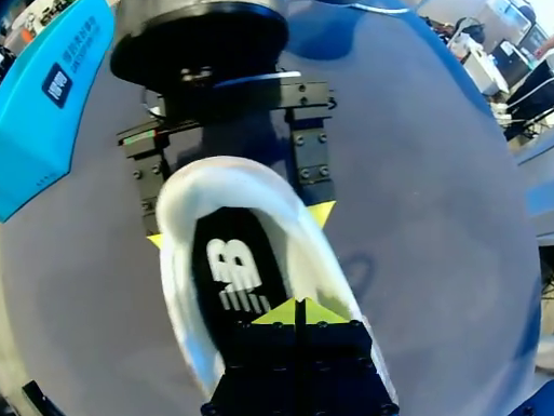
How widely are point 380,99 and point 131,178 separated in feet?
0.929

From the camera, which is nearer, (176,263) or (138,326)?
(176,263)

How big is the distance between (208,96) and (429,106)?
264 millimetres

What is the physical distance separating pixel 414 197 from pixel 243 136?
175 millimetres

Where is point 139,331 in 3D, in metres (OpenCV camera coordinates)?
(-0.133, 0.113, 0.164)

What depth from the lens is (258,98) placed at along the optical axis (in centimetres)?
11.3

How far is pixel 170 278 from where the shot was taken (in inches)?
3.69

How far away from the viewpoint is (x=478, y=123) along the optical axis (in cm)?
22.1

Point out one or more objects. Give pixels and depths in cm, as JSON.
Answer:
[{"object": "black insole", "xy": [234, 271], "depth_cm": 13.0}]

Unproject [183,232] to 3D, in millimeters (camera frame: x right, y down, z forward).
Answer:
(-39, 10, 88)

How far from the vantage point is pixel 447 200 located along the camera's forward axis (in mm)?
193

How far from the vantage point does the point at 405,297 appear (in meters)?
0.172

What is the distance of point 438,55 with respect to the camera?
0.829 feet

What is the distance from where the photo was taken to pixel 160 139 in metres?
0.125

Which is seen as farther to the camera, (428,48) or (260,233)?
(428,48)

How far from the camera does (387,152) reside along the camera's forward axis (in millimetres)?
205

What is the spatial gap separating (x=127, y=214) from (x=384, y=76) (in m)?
0.332
